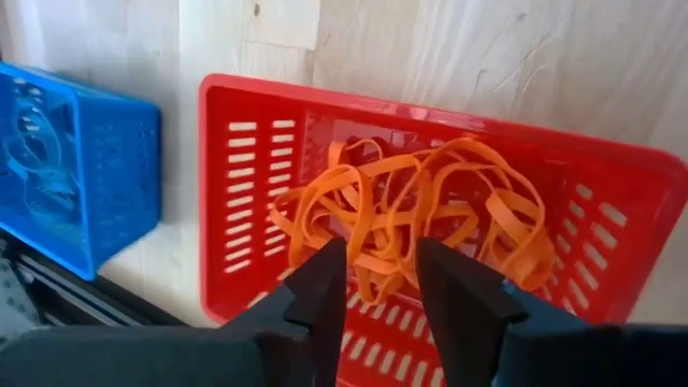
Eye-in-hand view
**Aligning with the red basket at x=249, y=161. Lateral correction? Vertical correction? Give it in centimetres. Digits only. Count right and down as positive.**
(-5.5, -1.5)

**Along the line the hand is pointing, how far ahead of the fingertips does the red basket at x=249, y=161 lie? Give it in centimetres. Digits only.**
6.1

